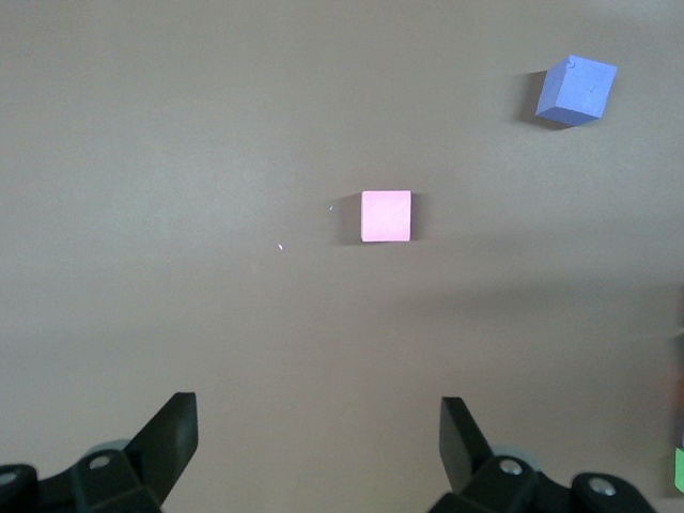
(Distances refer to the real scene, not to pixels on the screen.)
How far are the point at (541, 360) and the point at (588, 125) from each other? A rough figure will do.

roughly 34 cm

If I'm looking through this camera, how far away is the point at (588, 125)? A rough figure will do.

roughly 56 cm

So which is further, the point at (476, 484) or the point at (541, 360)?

the point at (541, 360)

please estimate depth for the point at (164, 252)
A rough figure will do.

roughly 59 cm

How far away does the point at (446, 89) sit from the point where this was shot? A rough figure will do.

roughly 56 cm

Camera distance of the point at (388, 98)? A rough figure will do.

roughly 56 cm

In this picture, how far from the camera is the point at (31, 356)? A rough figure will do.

roughly 61 cm

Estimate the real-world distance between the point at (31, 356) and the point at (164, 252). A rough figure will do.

roughly 26 cm

